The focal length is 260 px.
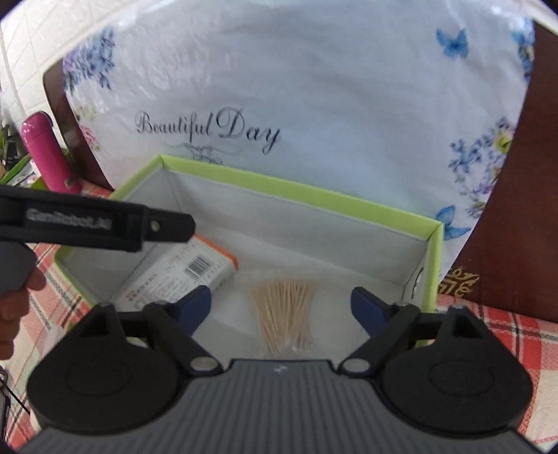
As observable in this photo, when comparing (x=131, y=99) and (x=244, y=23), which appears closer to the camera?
(x=244, y=23)

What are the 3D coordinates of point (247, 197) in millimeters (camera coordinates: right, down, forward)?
(-29, -28, 214)

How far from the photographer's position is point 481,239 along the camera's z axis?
0.527 feet

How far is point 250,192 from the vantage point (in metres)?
0.209

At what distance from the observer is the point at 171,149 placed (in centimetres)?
22.7

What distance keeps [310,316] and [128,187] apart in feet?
0.671

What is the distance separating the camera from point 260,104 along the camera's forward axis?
16.1 centimetres

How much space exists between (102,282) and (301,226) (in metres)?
0.197

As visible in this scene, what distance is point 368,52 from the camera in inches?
3.96

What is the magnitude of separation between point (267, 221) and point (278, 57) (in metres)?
0.134

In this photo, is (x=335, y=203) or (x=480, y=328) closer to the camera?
(x=480, y=328)

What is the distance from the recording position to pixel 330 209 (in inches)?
7.16

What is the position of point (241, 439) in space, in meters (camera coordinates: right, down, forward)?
(-0.007, 0.038, 0.036)

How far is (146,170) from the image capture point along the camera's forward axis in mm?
228

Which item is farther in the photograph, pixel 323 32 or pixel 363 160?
pixel 363 160

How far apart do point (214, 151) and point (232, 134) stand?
0.093ft

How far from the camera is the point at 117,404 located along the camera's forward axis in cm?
3.8
